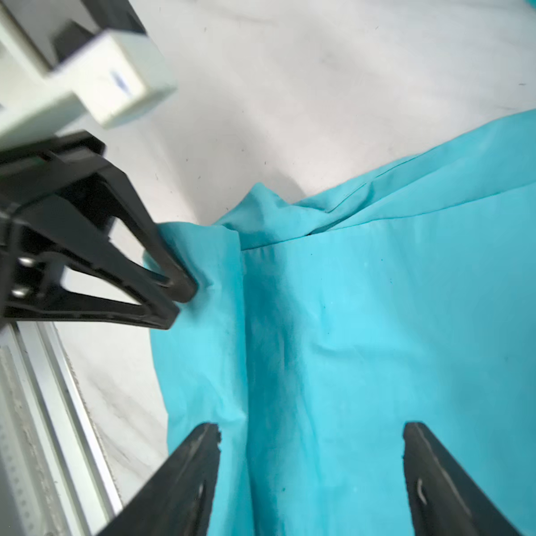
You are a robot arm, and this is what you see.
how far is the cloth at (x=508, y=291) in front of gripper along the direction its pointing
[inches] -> 4.2 inches.
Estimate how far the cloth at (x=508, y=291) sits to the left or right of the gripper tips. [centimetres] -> 12.5 centimetres to the right.
